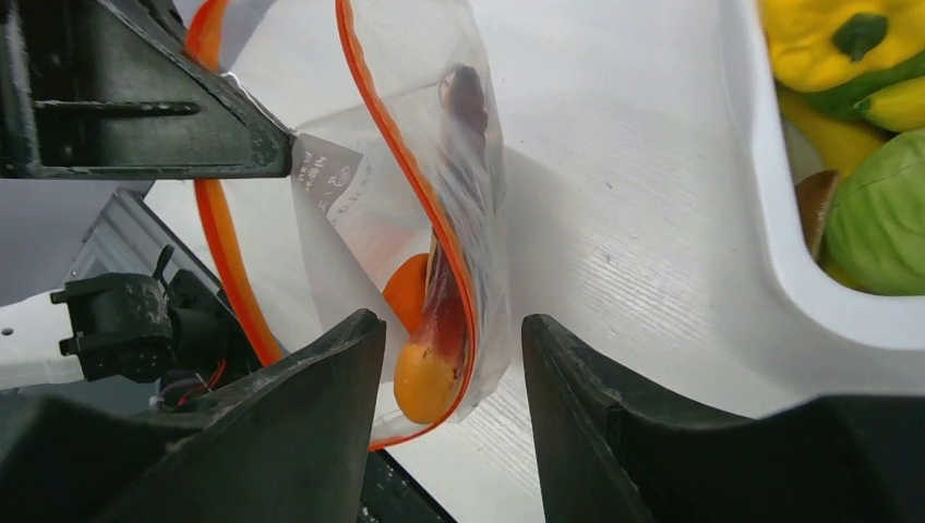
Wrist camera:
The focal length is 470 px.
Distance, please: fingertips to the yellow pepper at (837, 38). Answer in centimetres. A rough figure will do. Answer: 24 centimetres
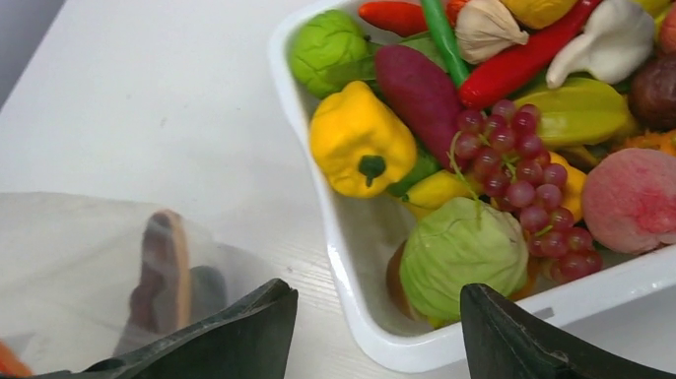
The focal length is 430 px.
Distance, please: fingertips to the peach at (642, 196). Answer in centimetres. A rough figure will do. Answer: 19 centimetres
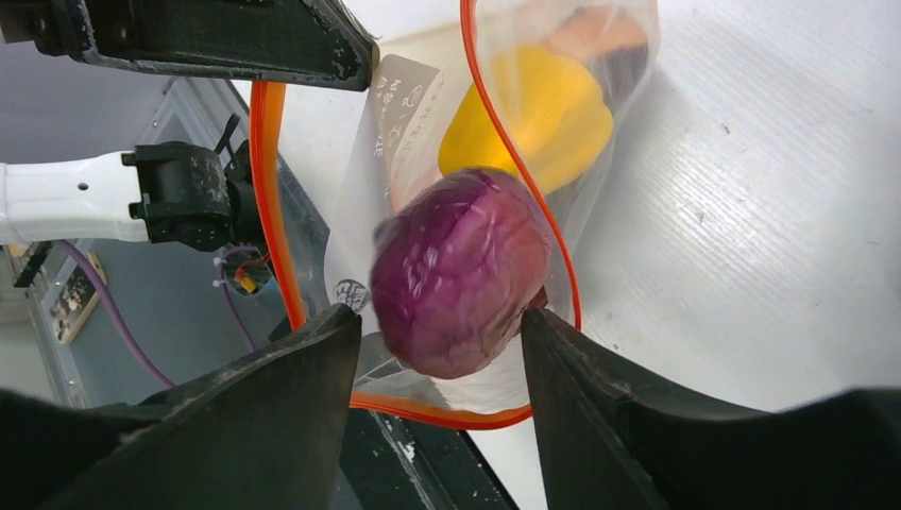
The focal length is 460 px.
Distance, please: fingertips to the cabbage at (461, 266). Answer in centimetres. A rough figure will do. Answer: 4 centimetres
